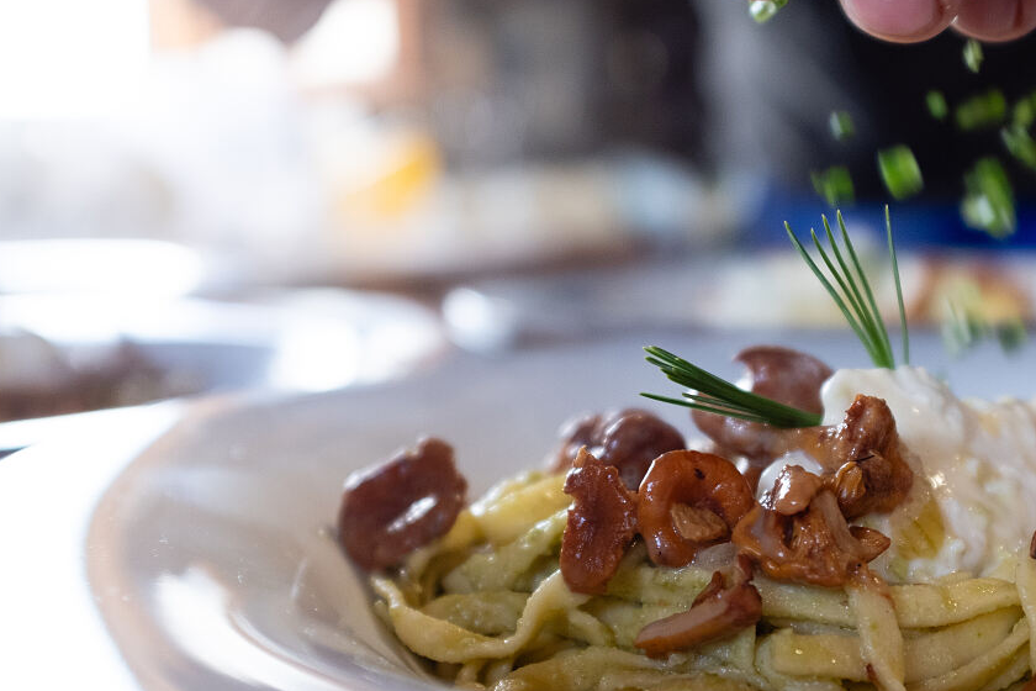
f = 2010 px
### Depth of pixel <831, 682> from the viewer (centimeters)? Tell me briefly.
Pixel <831, 682> is at a depth of 27.7 centimeters.

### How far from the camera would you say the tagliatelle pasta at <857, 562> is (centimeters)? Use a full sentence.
The z-distance from the camera to the tagliatelle pasta at <857, 562> is 27.6 centimeters.

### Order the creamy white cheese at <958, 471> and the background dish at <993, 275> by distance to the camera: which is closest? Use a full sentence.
Out of the creamy white cheese at <958, 471> and the background dish at <993, 275>, closest to the camera is the creamy white cheese.

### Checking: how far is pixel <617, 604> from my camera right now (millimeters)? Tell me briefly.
Pixel <617, 604> sits 295 millimeters from the camera.

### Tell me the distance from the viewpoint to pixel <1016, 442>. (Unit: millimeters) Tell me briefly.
Looking through the camera, pixel <1016, 442> is about 298 millimeters away.

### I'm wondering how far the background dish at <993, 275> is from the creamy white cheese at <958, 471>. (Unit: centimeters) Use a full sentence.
From the creamy white cheese at <958, 471> to the background dish at <993, 275> it is 24.1 centimeters.

